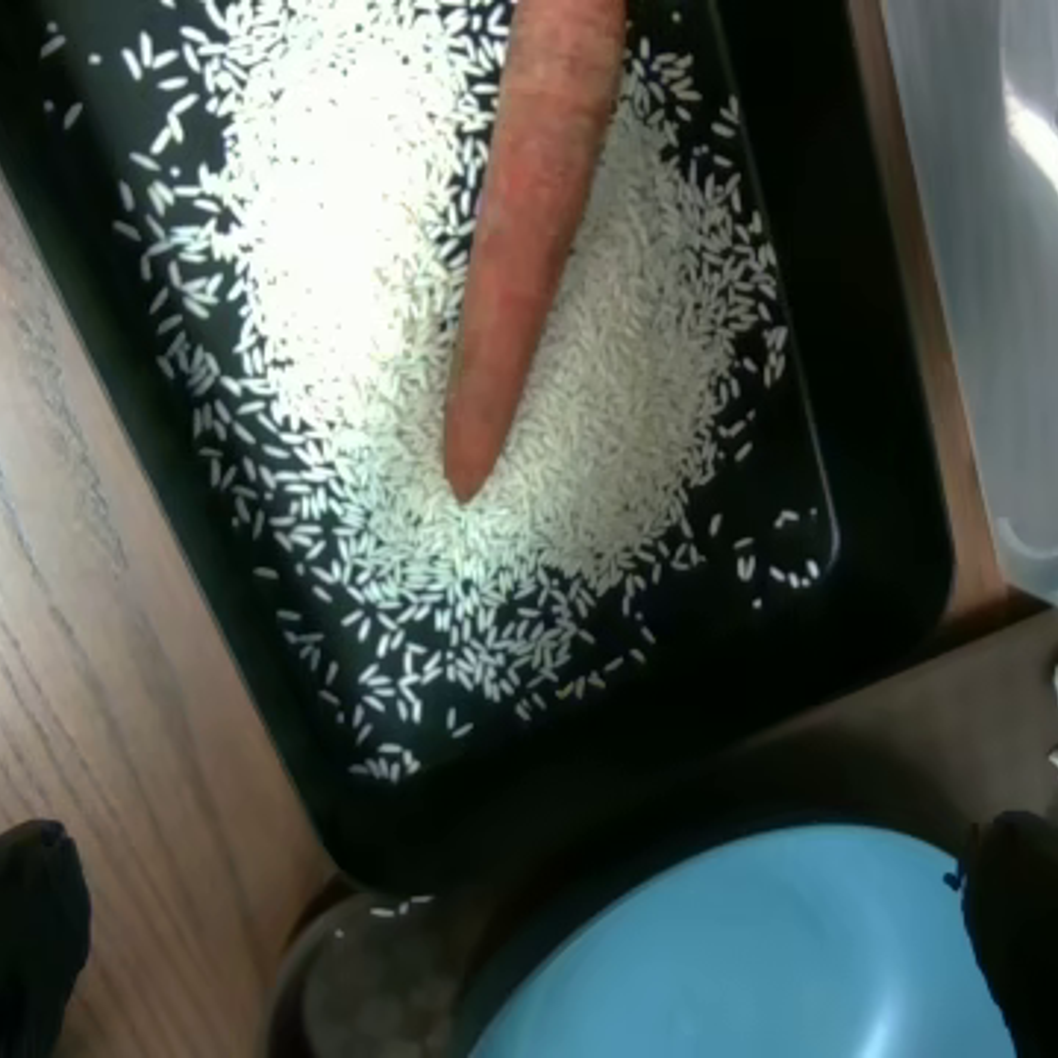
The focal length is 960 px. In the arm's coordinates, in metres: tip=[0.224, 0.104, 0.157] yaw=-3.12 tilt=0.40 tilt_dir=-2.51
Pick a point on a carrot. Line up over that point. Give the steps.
Carrot: at (559, 86)
Where the gripper would land: (308, 518)
Offset right in the image ≈ 0.057 m
Offset up in the image ≈ 0.104 m
Image right, in the arm's axes = (cos(yaw), sin(yaw)) = (cos(-3.12), sin(-3.12)) = (-1.000, -0.022)
Image up, in the arm's axes = (-sin(yaw), cos(yaw)) = (0.022, -1.000)
Move = offset right · image right + offset up · image up = 0.057 · (-1.000, -0.022) + 0.104 · (0.022, -1.000) = (-0.055, -0.105) m
Goal = tip + move = (0.224, 0.104) + (-0.055, -0.105) = (0.169, -0.001) m
Length of the move = √((-0.055)² + (-0.105)²) = 0.119 m
Lined up already (within 0.02 m)? 0.119 ≥ 0.02, so no
